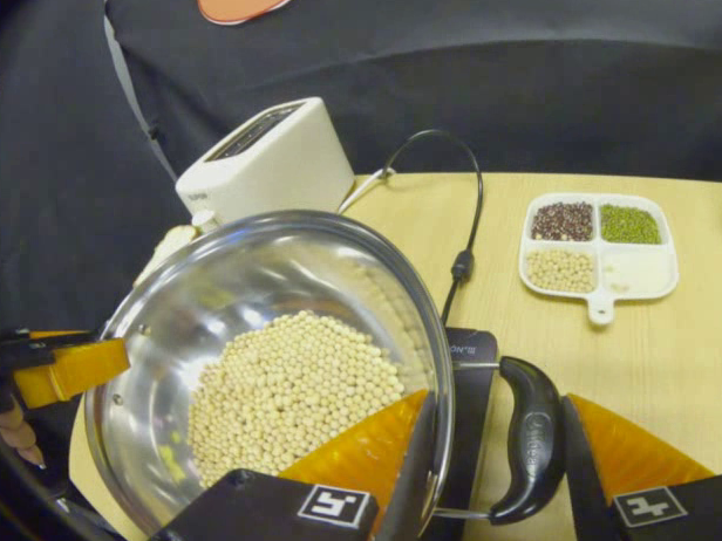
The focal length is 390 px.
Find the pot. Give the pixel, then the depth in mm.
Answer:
[254, 274], 293 mm

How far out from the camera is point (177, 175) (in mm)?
879

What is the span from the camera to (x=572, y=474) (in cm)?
8.1

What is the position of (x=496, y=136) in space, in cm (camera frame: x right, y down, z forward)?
(21.0, -25.2, 55.5)

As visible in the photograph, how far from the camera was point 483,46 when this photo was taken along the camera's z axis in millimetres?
447

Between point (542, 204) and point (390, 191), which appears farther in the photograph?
point (390, 191)

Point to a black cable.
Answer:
[463,267]

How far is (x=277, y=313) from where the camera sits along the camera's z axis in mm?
299

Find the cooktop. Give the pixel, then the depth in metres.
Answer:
(471, 382), 0.235 metres

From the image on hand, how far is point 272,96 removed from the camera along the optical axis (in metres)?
0.648

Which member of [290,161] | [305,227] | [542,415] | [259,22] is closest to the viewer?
[542,415]

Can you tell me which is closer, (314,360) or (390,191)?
(314,360)

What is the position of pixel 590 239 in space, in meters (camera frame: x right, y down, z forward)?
(0.234, -0.036, 0.337)

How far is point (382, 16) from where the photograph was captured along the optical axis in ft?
1.537

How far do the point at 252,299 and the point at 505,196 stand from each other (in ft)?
1.109

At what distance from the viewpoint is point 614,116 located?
43.3cm

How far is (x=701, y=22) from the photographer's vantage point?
244mm

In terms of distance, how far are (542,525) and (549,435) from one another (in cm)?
15.1

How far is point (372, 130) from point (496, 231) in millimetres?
358
